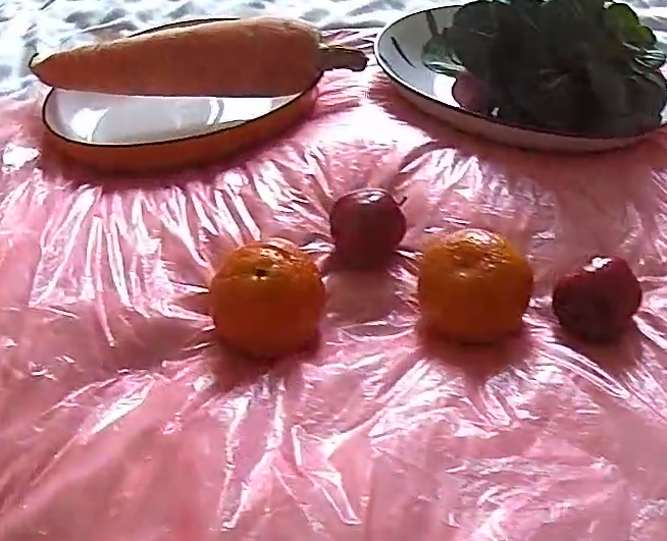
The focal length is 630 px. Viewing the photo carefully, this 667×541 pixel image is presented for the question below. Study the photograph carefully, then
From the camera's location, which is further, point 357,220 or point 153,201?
point 153,201

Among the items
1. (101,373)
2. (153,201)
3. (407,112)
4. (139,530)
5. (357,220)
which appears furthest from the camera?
(407,112)

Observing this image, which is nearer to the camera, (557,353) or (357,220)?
(557,353)

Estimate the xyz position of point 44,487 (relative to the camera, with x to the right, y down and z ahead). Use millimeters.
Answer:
(-99, 62, 182)

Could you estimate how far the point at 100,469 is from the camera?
7.45 inches

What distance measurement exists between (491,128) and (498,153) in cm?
1.6

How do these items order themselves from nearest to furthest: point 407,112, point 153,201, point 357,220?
1. point 357,220
2. point 153,201
3. point 407,112

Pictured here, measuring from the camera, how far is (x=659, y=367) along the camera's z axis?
215mm

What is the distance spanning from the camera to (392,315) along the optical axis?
0.249 m

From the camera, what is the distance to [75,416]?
8.03 inches

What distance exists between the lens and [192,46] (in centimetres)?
33.9

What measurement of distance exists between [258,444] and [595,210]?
191mm

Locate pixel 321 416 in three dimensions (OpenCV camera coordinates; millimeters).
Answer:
(-4, 47, 203)

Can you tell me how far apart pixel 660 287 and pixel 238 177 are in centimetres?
20.2

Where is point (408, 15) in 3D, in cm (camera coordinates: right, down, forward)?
(4.2, -18.6, 42.6)

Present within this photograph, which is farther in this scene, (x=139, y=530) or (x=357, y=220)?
(x=357, y=220)

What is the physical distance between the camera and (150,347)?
0.228 meters

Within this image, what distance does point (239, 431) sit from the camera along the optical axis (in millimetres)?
202

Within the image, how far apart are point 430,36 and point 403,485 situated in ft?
1.149

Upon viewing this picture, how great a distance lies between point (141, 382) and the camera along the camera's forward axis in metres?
0.217

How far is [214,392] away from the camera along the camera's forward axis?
0.713ft

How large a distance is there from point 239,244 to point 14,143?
0.181 metres

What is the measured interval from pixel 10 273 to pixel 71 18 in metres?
0.324
